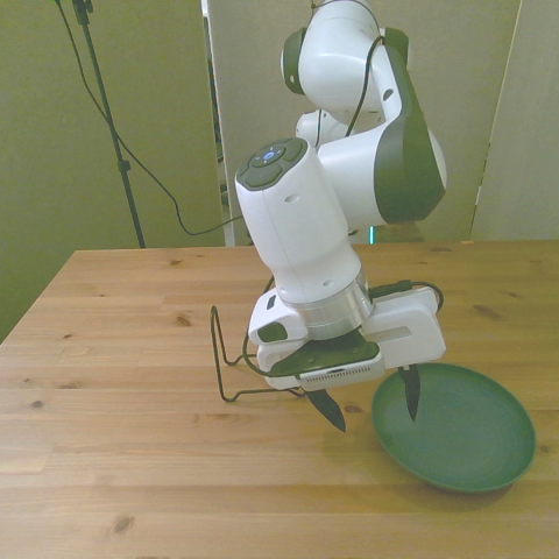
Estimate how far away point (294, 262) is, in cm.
39.8
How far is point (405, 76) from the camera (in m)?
0.494
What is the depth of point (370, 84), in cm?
53.3
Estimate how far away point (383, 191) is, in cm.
42.2
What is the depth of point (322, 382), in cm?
52.0
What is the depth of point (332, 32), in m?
0.566
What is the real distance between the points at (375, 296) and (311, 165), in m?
0.149
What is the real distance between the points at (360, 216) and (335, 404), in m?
0.237
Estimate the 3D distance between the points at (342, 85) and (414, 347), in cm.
33.0
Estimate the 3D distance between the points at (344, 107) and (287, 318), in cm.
31.7
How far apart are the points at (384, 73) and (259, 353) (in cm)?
33.6
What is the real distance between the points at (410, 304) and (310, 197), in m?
0.151
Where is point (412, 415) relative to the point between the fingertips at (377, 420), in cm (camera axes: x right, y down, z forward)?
3.4, -1.6, -2.9
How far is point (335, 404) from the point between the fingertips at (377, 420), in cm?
5.7
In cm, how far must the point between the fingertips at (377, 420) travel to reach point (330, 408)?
6.6
